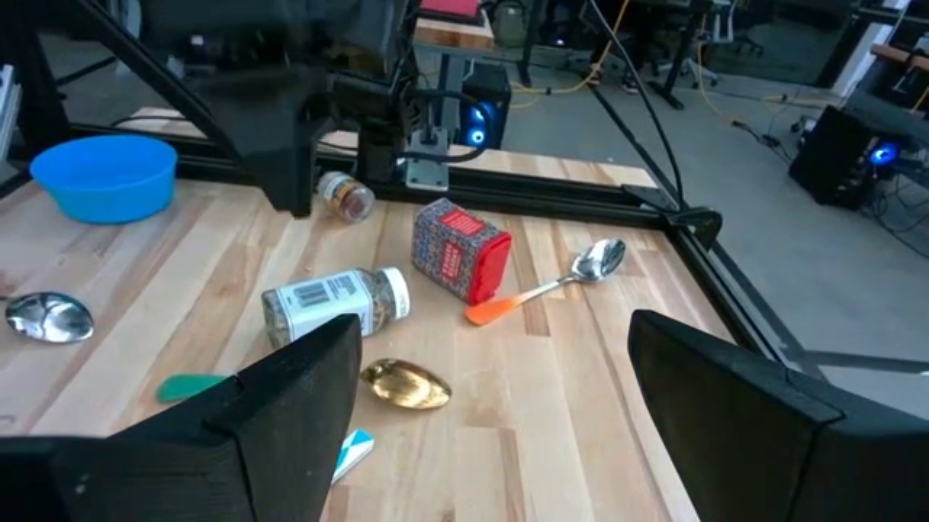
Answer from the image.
In the approach direction, what's the distance between the fingertips and the small jar near (346, 195)? Tell me briefly.
=> 398mm in the pointing direction.
Which way is the orange-handled spoon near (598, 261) from the gripper, left or right? Tell me briefly.
=> Looks like right.
Is the small jar near (346, 195) positioned to the left or right of the gripper in this frame? Answer in a sentence.
=> It's left for the small jar near (346, 195).
How much reach is still needed along the approach axis to get level with the orange-handled spoon? Answer in a sentence.
=> I'd say 357mm.
